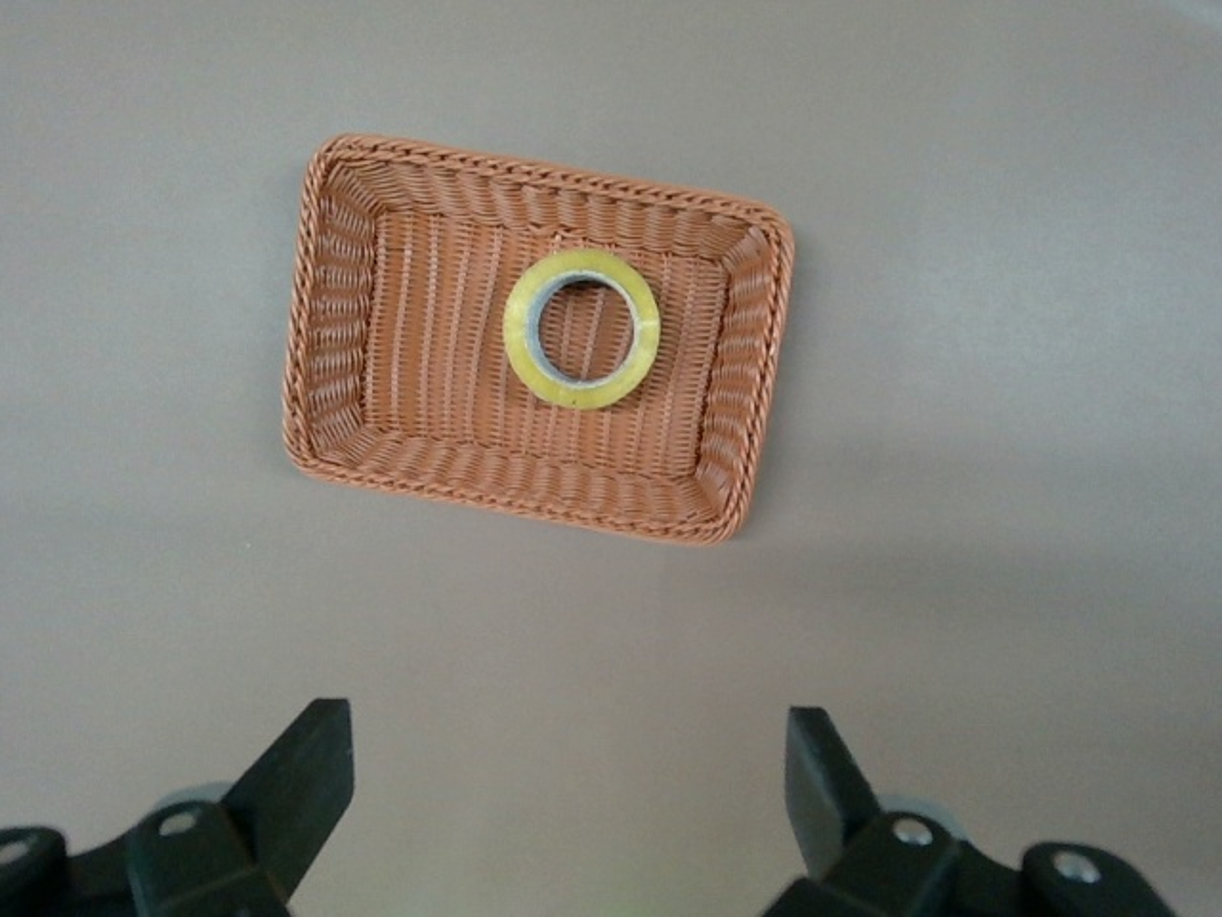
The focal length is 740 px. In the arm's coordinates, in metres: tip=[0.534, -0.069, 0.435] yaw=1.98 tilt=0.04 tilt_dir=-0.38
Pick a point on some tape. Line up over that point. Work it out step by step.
Tape: at (575, 266)
Where the gripper would land: (618, 486)
Error right in the picture ≈ -0.026 m
Error up in the picture ≈ 0.162 m
Picture right, in the arm's axes = (cos(yaw), sin(yaw)) = (cos(1.98), sin(1.98)) = (-0.398, 0.917)
Picture up, in the arm's axes = (-sin(yaw), cos(yaw)) = (-0.917, -0.398)
Move = error right * picture right + error up * picture up = -0.026 * (-0.398, 0.917) + 0.162 * (-0.917, -0.398) = (-0.138, -0.088) m
Goal = tip + move = (0.534, -0.069) + (-0.138, -0.088) = (0.396, -0.157) m
Length of the move = sqrt((-0.138)^2 + (-0.088)^2) = 0.164 m
Lined up to begin with (within 0.02 m)? 0.164 >= 0.02, so no
